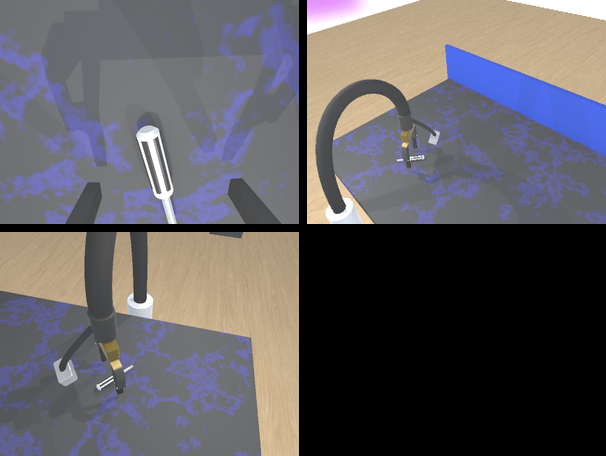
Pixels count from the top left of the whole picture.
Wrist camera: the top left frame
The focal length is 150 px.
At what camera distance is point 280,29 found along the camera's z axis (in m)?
0.100

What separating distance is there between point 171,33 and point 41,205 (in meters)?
0.190

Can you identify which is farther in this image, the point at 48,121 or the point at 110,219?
the point at 110,219

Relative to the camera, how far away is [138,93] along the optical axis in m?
0.111

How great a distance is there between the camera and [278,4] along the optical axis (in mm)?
95

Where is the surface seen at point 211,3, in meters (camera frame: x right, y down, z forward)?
(0.038, -0.067, 0.093)

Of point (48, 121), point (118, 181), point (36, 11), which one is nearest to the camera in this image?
point (36, 11)

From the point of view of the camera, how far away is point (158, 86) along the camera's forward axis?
0.110 m

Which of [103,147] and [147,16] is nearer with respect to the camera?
[147,16]

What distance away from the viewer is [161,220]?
0.158 metres

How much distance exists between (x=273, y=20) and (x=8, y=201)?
0.260 metres

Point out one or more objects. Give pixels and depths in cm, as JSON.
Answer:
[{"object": "screwdriver", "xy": [156, 166], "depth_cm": 11.2}]

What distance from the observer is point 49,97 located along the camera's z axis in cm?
11.0

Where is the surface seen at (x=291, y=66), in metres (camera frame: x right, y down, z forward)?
(0.101, -0.032, 0.108)

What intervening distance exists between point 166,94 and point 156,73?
0.66 inches

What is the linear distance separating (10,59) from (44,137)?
0.060 meters

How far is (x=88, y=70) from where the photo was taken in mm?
104

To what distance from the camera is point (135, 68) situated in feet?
0.344
